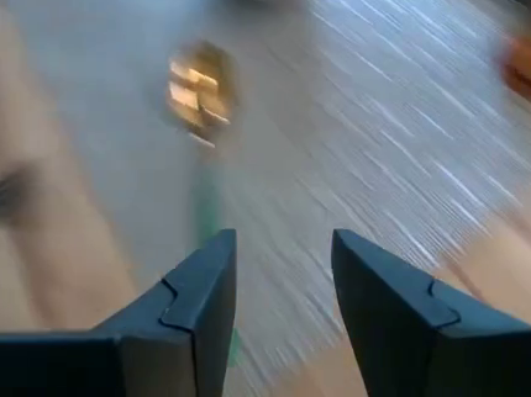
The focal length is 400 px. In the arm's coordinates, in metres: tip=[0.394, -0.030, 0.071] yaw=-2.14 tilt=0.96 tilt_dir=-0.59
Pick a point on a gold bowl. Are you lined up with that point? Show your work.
Gold bowl: at (199, 90)
Spot straight below the gripper: (269, 321)
Error right in the image ≈ -0.041 m
Error up in the image ≈ 0.136 m
Image right, in the arm's axes = (cos(yaw), sin(yaw)) = (cos(-2.14), sin(-2.14)) = (-0.539, -0.842)
Image up, in the arm's axes = (-sin(yaw), cos(yaw)) = (0.842, -0.539)
Move = error right × image right + error up × image up = -0.041 × (-0.539, -0.842) + 0.136 × (0.842, -0.539) = (0.137, -0.039) m
Target = tip + move = (0.394, -0.030) + (0.137, -0.039) = (0.531, -0.069) m
Length of the move = √(0.137² + (-0.039)²) = 0.142 m
Lined up (within 0.02 m)? 0.142 ≥ 0.02, so no
